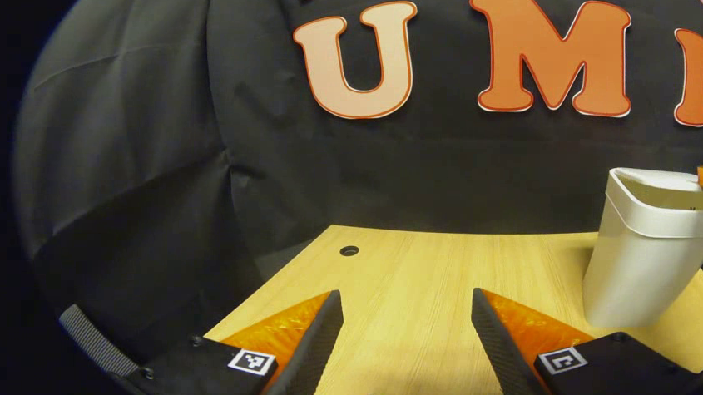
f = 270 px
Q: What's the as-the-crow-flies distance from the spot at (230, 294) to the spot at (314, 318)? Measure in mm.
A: Looks like 769 millimeters.
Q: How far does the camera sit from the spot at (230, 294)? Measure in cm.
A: Depth: 73.3 centimeters.
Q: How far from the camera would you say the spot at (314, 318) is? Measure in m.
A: I'd say 0.123 meters.
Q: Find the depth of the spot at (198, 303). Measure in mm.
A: Its depth is about 632 millimeters.
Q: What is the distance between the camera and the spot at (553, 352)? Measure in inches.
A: It's about 2.5 inches away.
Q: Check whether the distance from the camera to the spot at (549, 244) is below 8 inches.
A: No.
